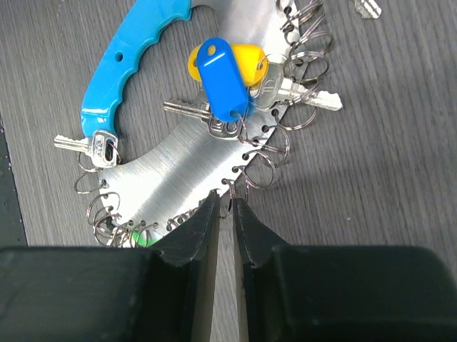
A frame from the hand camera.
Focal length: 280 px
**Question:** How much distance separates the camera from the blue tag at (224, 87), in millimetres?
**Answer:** Approximately 149 mm.

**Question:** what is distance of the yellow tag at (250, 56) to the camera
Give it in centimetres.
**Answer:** Roughly 14.7 cm.

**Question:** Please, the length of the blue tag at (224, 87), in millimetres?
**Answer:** close to 47 mm

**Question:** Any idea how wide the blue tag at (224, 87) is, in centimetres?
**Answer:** Around 2.2 cm across.

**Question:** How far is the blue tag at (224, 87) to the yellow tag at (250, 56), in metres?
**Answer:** The distance is about 0.021 m.

